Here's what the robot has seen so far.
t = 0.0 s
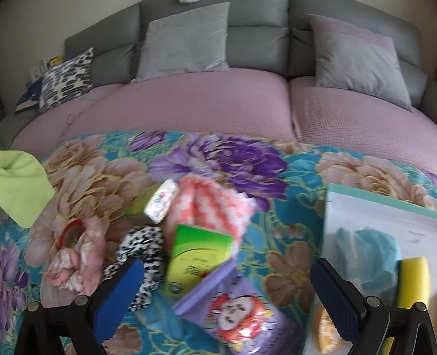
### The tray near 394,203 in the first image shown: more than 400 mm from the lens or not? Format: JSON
{"estimate": false}

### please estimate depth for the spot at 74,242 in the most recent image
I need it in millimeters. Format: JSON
{"estimate_mm": 205}

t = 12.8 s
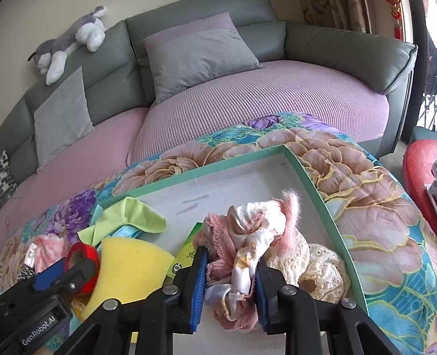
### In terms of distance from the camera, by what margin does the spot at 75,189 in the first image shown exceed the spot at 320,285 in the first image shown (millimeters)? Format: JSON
{"estimate_mm": 189}

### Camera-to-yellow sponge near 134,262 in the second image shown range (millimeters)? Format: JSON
{"estimate_mm": 155}

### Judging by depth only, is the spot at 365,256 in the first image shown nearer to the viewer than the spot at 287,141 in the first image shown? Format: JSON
{"estimate": true}

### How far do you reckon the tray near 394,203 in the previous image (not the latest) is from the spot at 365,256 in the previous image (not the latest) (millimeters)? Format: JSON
{"estimate_mm": 107}

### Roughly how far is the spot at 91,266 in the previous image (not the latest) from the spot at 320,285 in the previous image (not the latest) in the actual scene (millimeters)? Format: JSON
{"estimate_mm": 199}

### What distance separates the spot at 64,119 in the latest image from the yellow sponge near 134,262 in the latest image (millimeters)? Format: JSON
{"estimate_mm": 873}

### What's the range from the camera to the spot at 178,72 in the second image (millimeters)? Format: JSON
{"estimate_mm": 625}

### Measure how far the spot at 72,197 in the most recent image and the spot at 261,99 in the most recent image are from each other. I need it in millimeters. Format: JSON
{"estimate_mm": 502}

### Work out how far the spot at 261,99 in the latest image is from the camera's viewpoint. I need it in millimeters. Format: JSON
{"estimate_mm": 439}

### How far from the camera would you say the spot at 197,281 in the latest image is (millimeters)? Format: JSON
{"estimate_mm": 81}

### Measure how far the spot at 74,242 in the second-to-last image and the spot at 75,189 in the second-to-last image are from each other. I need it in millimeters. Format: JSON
{"estimate_mm": 105}

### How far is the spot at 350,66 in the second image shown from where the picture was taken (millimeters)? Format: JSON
{"estimate_mm": 486}

